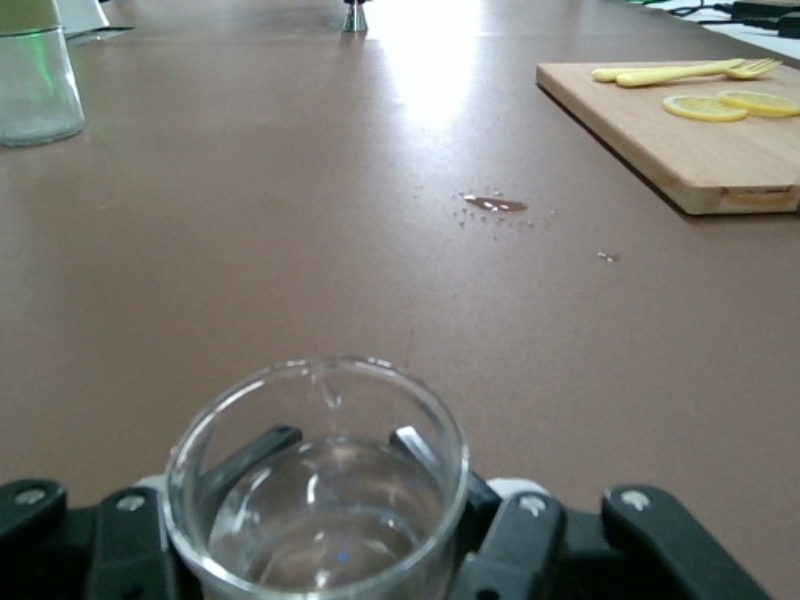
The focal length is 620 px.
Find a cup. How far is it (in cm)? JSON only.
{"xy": [296, 503], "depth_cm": 14.5}
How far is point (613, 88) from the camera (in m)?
0.518
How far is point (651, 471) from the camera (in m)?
0.179
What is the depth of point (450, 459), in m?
0.129
